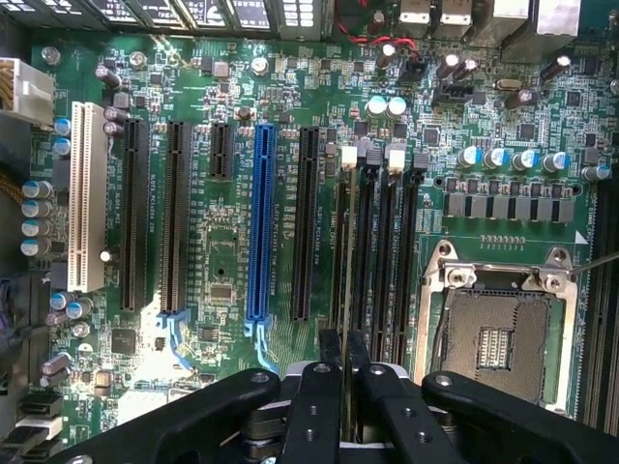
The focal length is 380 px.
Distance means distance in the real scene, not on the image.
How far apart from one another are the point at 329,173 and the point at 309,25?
0.065 meters

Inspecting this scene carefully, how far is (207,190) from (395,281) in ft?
0.326

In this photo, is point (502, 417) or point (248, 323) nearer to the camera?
point (502, 417)

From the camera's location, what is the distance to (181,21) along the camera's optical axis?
6.74 inches

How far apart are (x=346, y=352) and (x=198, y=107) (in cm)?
12.9

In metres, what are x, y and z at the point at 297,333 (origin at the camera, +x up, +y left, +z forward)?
(-0.047, 0.005, 0.185)

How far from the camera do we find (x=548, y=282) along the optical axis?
17.7 centimetres

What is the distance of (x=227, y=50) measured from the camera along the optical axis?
0.585 feet

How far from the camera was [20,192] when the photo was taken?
0.176m

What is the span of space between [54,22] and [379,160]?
0.529 feet

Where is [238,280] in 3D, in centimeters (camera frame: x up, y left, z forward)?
(-2.1, 3.4, 18.4)

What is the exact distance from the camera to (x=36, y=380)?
0.182 m

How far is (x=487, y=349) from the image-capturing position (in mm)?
184

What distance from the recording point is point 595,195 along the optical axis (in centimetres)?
18.0

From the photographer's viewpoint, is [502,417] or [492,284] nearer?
[502,417]

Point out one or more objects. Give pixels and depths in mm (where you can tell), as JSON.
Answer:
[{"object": "green motherboard", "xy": [209, 281], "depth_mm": 184}, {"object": "ram", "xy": [347, 289]}, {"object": "blue socket", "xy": [258, 223], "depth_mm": 174}, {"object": "bare processor socket", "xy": [498, 338], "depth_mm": 184}]

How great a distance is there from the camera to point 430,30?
173mm
